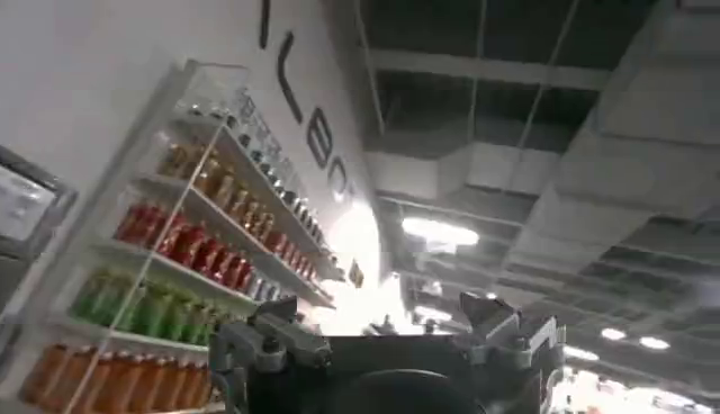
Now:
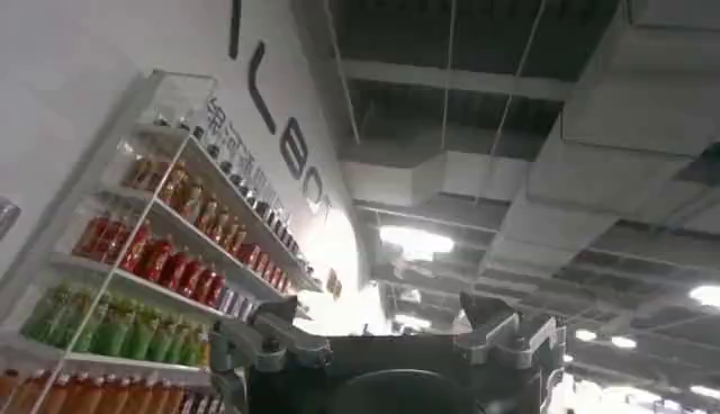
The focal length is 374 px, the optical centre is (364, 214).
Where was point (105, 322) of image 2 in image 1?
[143, 304]
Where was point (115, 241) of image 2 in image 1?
[153, 226]
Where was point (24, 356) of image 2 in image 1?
[72, 332]
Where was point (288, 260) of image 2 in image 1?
[313, 249]
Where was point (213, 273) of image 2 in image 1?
[242, 260]
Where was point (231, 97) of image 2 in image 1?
[260, 87]
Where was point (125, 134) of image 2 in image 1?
[161, 123]
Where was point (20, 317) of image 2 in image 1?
[68, 297]
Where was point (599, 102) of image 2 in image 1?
[638, 92]
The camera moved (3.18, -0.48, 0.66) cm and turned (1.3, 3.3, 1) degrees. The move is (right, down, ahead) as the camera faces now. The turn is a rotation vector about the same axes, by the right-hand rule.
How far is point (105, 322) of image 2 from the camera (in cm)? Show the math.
Match in image 1: (143, 304)
Lens distortion: small
Corrected for the turn = (143, 304) rotated by (-1.3, -3.3, -1) degrees = (113, 321)
Shift in x = 113 - 105 = 8 px, too small to triangulate
Depth by eye ≈ 150.4 cm
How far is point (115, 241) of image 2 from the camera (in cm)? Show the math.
Match in image 1: (153, 226)
Lens distortion: small
Corrected for the turn = (153, 226) rotated by (-1.3, -3.3, -1) degrees = (124, 239)
Shift in x = 124 - 115 = 9 px, too small to triangulate
Depth by eye ≈ 150.7 cm
